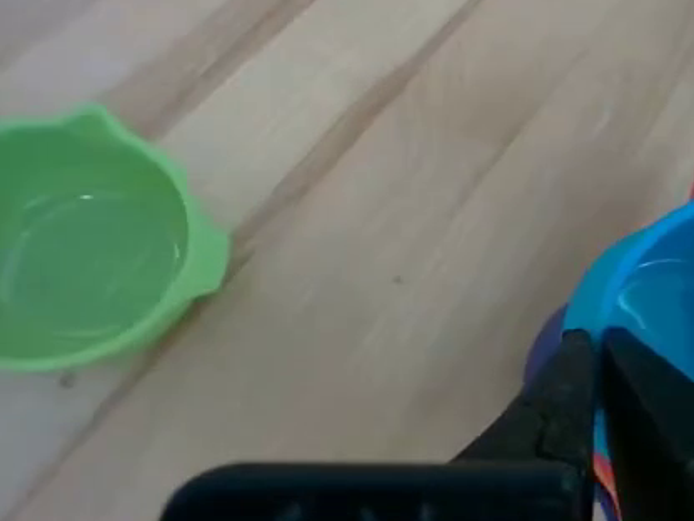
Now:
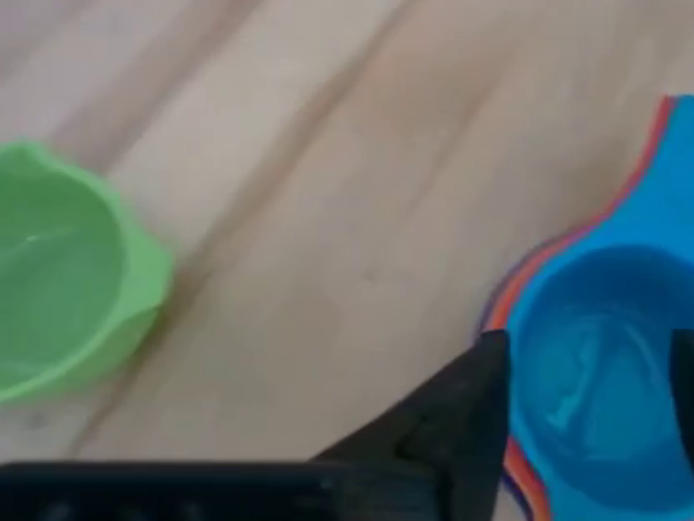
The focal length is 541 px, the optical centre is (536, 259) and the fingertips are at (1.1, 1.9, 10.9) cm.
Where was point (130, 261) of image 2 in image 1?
[190, 240]
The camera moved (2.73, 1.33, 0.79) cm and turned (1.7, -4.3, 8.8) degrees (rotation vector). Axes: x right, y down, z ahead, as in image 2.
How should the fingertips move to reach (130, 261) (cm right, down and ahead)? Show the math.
Same point in image 1: (190, 240)
Lens distortion: small
Corrected for the turn = (190, 240) rotated by (-1.7, 4.3, -8.8) degrees = (247, 304)
Shift in x = 247 - 130 = 117 px
Pixels from centre = 247 - 536 = -289 px
Depth = (focal length * move right - pixels from centre * move ahead) / shift = (541 * 2.73 - (-289) * 0.79) / 117 = (1476.93 - (-228.31)) / 117 = 1705.24 / 117 = 14.6 cm
Right of the camera: about -11.1 cm
Down from the camera: about 0.0 cm
Offset = (right, down, depth) - fingertips = (-11.1, 0.0, 14.6) - (1.1, 1.9, 10.9) = (-12.2, -1.9, 3.7) cm
Between the fingers? no
